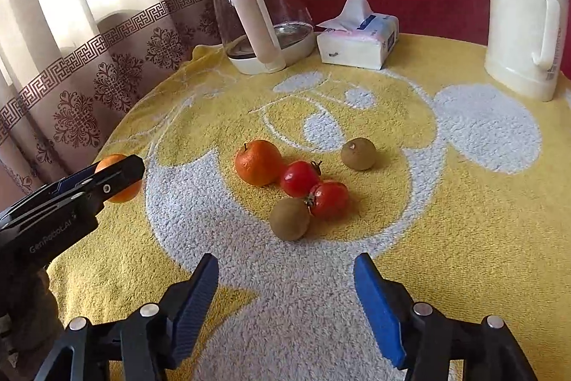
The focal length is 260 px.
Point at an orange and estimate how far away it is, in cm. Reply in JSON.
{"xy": [259, 165], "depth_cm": 20.2}
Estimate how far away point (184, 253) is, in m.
0.195
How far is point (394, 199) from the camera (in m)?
0.180
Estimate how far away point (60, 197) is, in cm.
10.3
